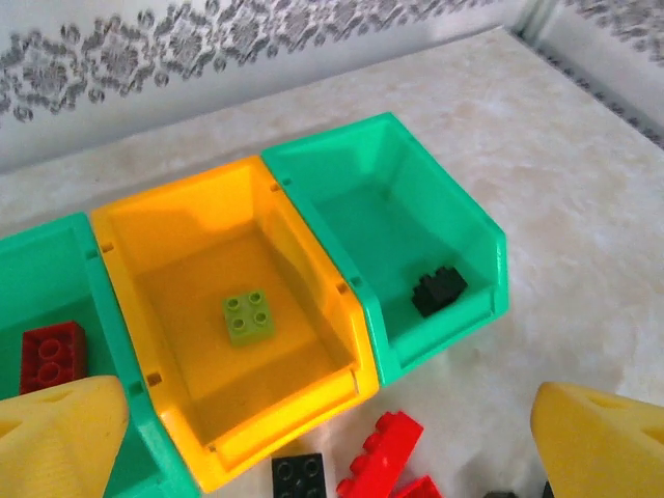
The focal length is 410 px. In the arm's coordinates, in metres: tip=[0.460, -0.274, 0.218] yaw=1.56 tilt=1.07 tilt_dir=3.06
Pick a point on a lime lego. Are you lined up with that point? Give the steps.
Lime lego: pixel (249, 316)
Going straight down, the gripper lands at: (287, 483)
Error right in the picture ≈ -0.033 m
Error up in the picture ≈ 0.103 m
Picture right, in the arm's axes = (cos(yaw), sin(yaw)) = (cos(1.56), sin(1.56)) = (0.011, 1.000)
Picture up, in the arm's axes = (-sin(yaw), cos(yaw)) = (-1.000, 0.011)
Move = error right * picture right + error up * picture up = -0.033 * (0.011, 1.000) + 0.103 * (-1.000, 0.011) = (-0.103, -0.032) m
New position = tip + move = (0.460, -0.274) + (-0.103, -0.032) = (0.357, -0.306) m
Distance to move = sqrt((-0.103)^2 + (-0.032)^2) = 0.108 m
Lined up (within 0.02 m)? 0.108 >= 0.02, so no
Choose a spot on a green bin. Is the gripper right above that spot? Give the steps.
Green bin: pixel (457, 233)
Going straight down, the gripper lands at: (287, 483)
Error right in the picture ≈ 0.118 m
Error up in the picture ≈ 0.167 m
Picture right, in the arm's axes = (cos(yaw), sin(yaw)) = (cos(1.56), sin(1.56)) = (0.011, 1.000)
Picture up, in the arm's axes = (-sin(yaw), cos(yaw)) = (-1.000, 0.011)
Move = error right * picture right + error up * picture up = 0.118 * (0.011, 1.000) + 0.167 * (-1.000, 0.011) = (-0.166, 0.120) m
New position = tip + move = (0.460, -0.274) + (-0.166, 0.120) = (0.294, -0.154) m
Distance to move = sqrt((-0.166)^2 + 0.120^2) = 0.205 m
Lined up (within 0.02 m)? 0.205 >= 0.02, so no
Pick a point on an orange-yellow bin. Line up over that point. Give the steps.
Orange-yellow bin: pixel (291, 411)
Going straight down, the gripper lands at: (287, 483)
Error right in the picture ≈ -0.001 m
Error up in the picture ≈ 0.036 m
Picture right, in the arm's axes = (cos(yaw), sin(yaw)) = (cos(1.56), sin(1.56)) = (0.011, 1.000)
Picture up, in the arm's axes = (-sin(yaw), cos(yaw)) = (-1.000, 0.011)
Move = error right * picture right + error up * picture up = -0.001 * (0.011, 1.000) + 0.036 * (-1.000, 0.011) = (-0.036, -0.001) m
New position = tip + move = (0.460, -0.274) + (-0.036, -0.001) = (0.424, -0.275) m
Distance to move = sqrt((-0.036)^2 + (-0.001)^2) = 0.036 m
Lined up before the move (within 0.02 m)? 0.036 >= 0.02, so no
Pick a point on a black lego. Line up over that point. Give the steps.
Black lego: pixel (438, 291)
Going straight down, the gripper lands at: (287, 483)
Error right in the picture ≈ 0.105 m
Error up in the picture ≈ 0.128 m
Picture right, in the arm's axes = (cos(yaw), sin(yaw)) = (cos(1.56), sin(1.56)) = (0.011, 1.000)
Picture up, in the arm's axes = (-sin(yaw), cos(yaw)) = (-1.000, 0.011)
Move = error right * picture right + error up * picture up = 0.105 * (0.011, 1.000) + 0.128 * (-1.000, 0.011) = (-0.127, 0.106) m
New position = tip + move = (0.460, -0.274) + (-0.127, 0.106) = (0.333, -0.168) m
Distance to move = sqrt((-0.127)^2 + 0.106^2) = 0.165 m
Lined up before the move (within 0.02 m)? 0.165 >= 0.02, so no
